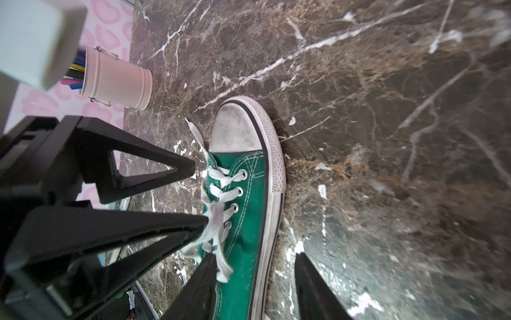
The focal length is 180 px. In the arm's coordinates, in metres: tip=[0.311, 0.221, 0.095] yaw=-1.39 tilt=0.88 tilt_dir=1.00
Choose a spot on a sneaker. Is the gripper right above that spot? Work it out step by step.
Sneaker: at (243, 182)
Going straight down, the gripper lands at: (316, 228)
Error right in the picture ≈ -0.055 m
Error up in the picture ≈ 0.038 m
Picture right, in the arm's axes = (cos(yaw), sin(yaw)) = (cos(-1.39), sin(-1.39)) = (0.180, -0.984)
Picture up, in the arm's axes = (-sin(yaw), cos(yaw)) = (0.984, 0.180)
Move = error right × picture right + error up × picture up = -0.055 × (0.180, -0.984) + 0.038 × (0.984, 0.180) = (0.027, 0.061) m
Target = tip + move = (0.311, 0.221) + (0.027, 0.061) = (0.338, 0.282) m
Distance to move = √(0.027² + 0.061²) = 0.067 m
Lined up (within 0.02 m)? 0.067 ≥ 0.02, so no
